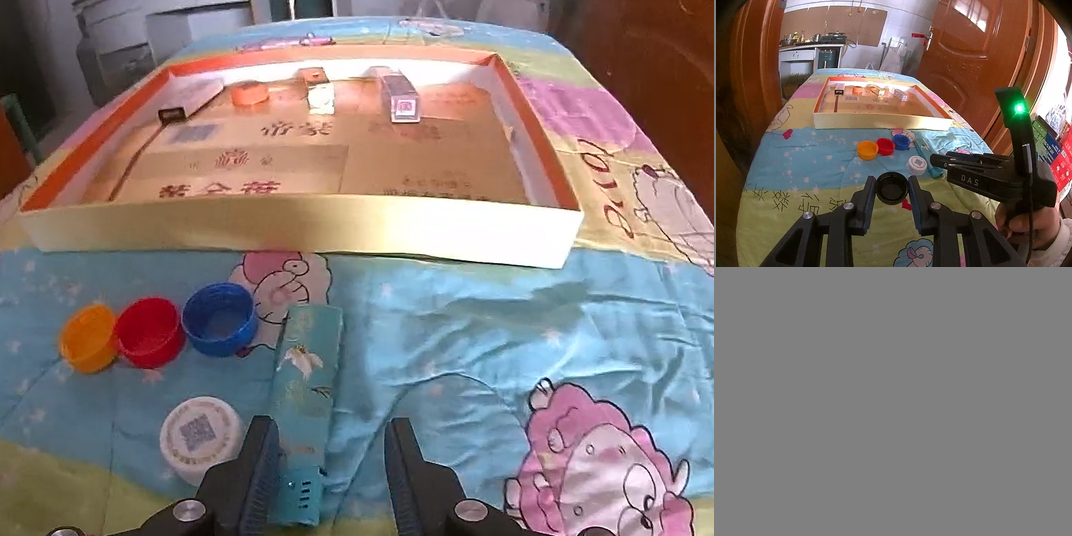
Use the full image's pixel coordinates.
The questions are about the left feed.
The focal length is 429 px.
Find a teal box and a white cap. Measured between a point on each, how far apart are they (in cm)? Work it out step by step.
Teal box: at (305, 397), depth ~ 14.1 cm
White cap: at (201, 438), depth ~ 13.1 cm
Offset in the image plane ~ 3.6 cm
Depth offset = 14.1 - 13.1 = 1.0 cm
Distance = sqrt(offset in the image plane**2 + depth offset**2) = sqrt(3.6**2 + 1.0**2) = 3.7 cm
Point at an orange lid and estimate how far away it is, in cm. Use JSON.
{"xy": [250, 93], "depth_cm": 30.5}
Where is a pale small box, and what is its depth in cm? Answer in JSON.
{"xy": [319, 97], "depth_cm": 27.9}
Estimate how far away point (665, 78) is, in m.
0.48
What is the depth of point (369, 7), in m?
1.60
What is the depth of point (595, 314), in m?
0.16
